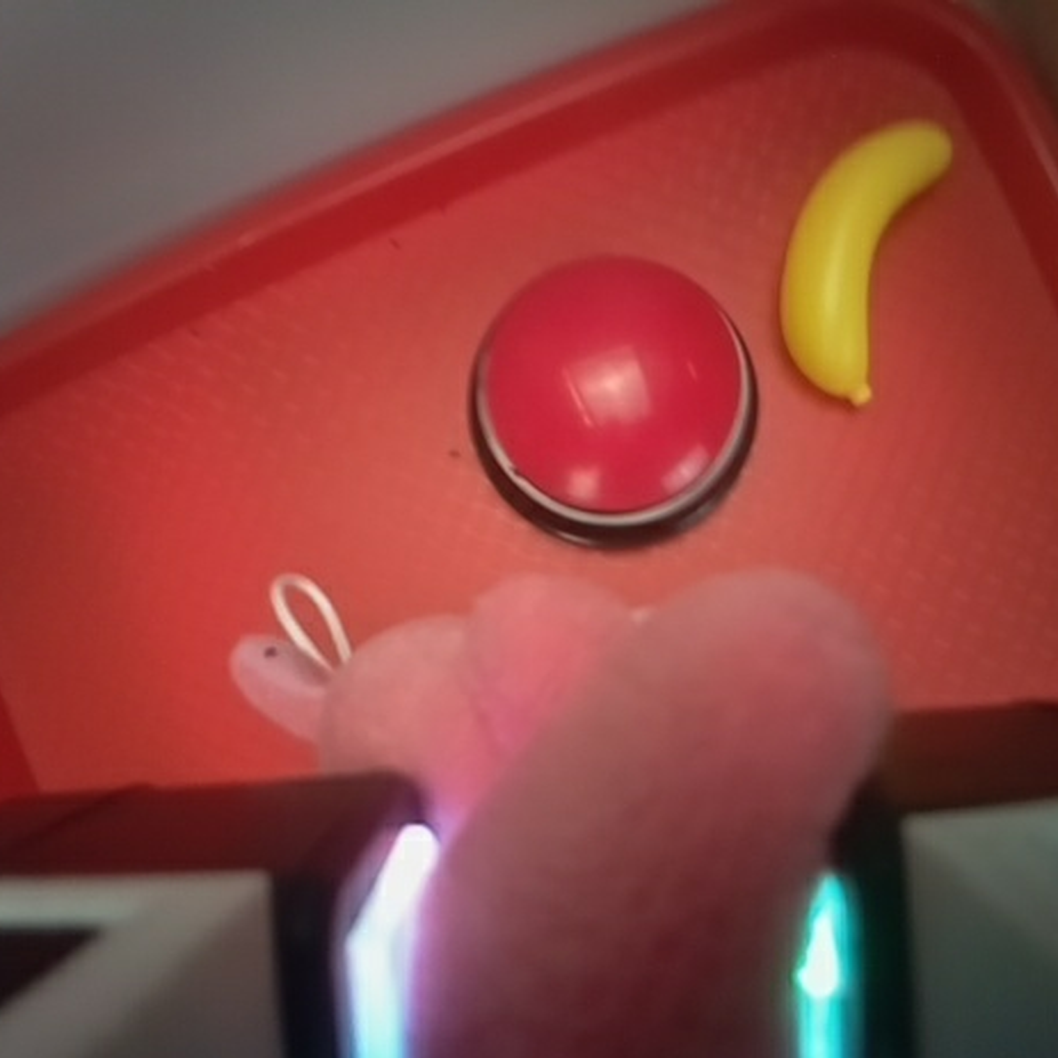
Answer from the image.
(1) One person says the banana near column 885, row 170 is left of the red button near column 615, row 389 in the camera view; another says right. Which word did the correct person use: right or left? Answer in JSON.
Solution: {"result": "right"}
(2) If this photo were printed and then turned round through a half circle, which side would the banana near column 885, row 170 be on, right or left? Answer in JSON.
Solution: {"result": "left"}
